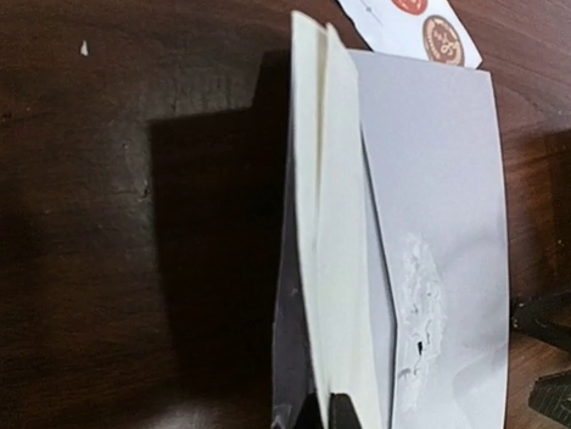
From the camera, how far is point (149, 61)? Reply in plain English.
Point (149, 61) has a depth from the camera of 11.8 cm.
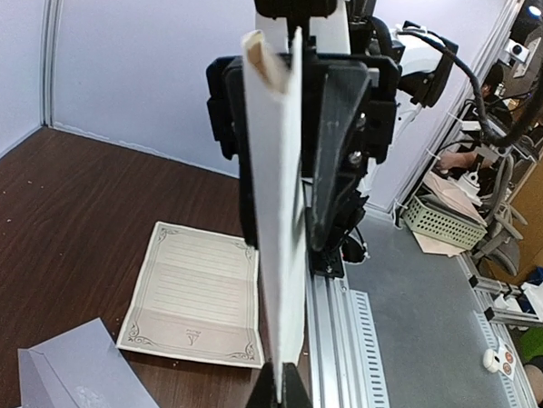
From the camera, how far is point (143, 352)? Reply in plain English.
Point (143, 352) has a depth from the camera of 31.2 cm.
